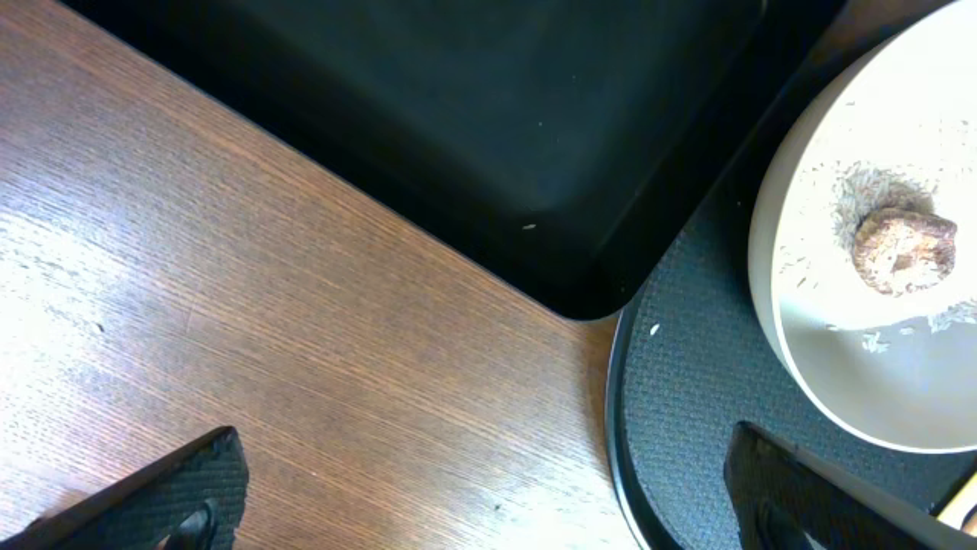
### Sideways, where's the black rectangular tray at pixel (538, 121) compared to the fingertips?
right 0.9 inches

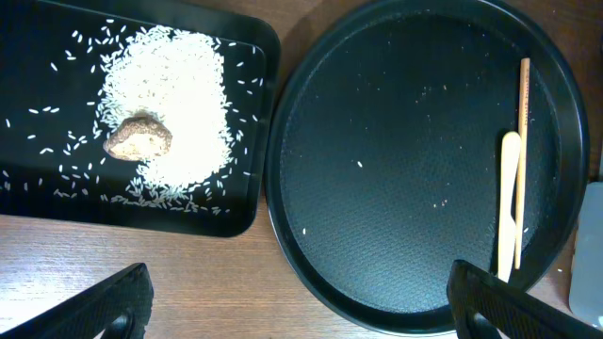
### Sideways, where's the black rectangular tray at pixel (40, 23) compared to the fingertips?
left 8.8 inches

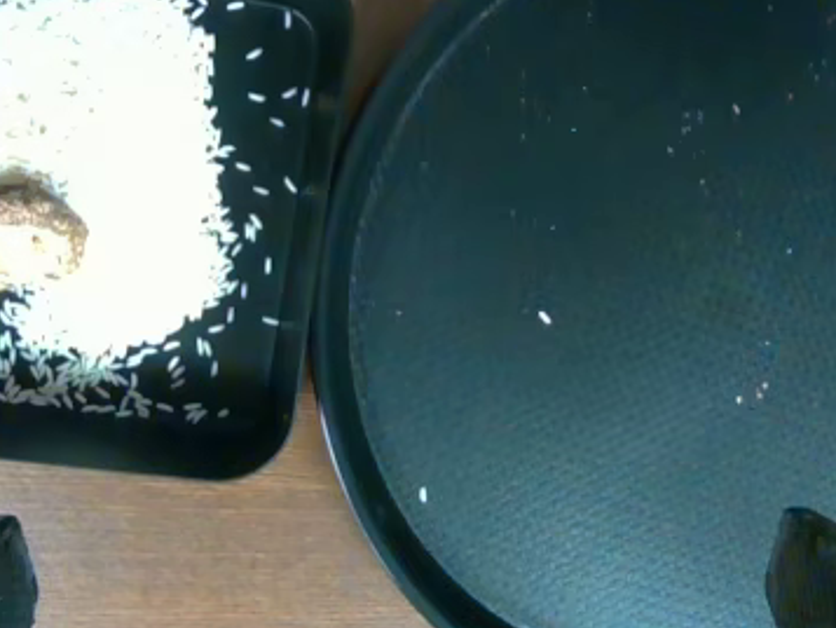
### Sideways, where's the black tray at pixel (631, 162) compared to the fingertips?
right 3.8 inches

